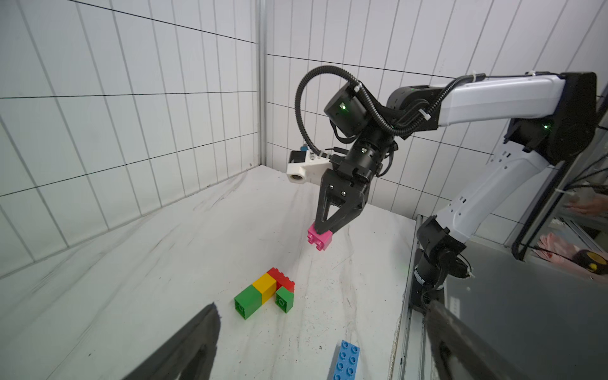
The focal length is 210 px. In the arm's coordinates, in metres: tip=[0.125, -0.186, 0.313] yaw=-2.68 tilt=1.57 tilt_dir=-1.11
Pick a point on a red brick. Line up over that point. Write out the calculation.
Red brick: pixel (281, 277)
Going straight down, the gripper lands: below the picture
Gap right in the picture ≈ -0.035 m
Gap up in the picture ≈ 0.254 m
Picture right, in the arm's axes = (cos(yaw), sin(yaw)) = (cos(-2.68), sin(-2.68)) = (-0.895, -0.445)
Picture up, in the arm's axes = (-sin(yaw), cos(yaw)) = (0.445, -0.895)
Move = gap right × picture right + gap up × picture up = -0.035 × (-0.895, -0.445) + 0.254 × (0.445, -0.895) = (0.144, -0.212) m
Target = tip + move = (0.125, -0.186) + (0.144, -0.212) = (0.269, -0.398) m
Length of the move = √(0.144² + (-0.212)²) = 0.256 m
Lined up before moving (within 0.02 m)? 0.256 ≥ 0.02, so no
